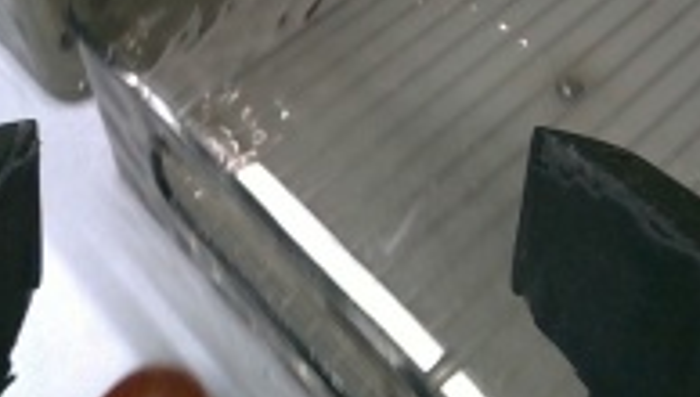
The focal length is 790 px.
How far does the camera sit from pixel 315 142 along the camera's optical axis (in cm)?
25.0

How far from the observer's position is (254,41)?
10.08 inches

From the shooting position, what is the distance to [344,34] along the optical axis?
27.0 cm

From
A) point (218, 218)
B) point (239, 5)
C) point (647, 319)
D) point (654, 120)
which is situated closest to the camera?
point (647, 319)

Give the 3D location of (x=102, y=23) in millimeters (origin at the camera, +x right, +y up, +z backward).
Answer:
(-62, 44, -187)

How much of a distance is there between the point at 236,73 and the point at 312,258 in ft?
0.41

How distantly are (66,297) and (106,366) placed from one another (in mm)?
24

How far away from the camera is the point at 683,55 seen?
0.912 ft

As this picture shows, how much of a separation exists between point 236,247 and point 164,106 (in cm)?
3.9

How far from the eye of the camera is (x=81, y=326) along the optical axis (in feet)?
0.71

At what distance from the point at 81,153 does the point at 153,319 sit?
6.1cm

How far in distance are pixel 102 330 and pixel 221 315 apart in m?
0.03

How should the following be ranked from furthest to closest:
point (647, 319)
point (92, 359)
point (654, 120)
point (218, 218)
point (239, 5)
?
point (654, 120), point (239, 5), point (92, 359), point (218, 218), point (647, 319)

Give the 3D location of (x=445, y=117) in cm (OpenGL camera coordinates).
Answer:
(2.9, 2.6, -25.8)

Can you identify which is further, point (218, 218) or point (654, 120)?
point (654, 120)

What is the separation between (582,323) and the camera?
0.10m

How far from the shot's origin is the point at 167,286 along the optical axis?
0.22 metres

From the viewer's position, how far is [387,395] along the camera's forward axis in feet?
0.51

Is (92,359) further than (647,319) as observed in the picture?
Yes

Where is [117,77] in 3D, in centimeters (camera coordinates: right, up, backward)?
(-5.2, 2.7, -16.8)

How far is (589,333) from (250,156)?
6.43 inches

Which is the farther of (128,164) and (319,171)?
(319,171)

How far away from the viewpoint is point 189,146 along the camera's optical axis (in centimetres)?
15.9
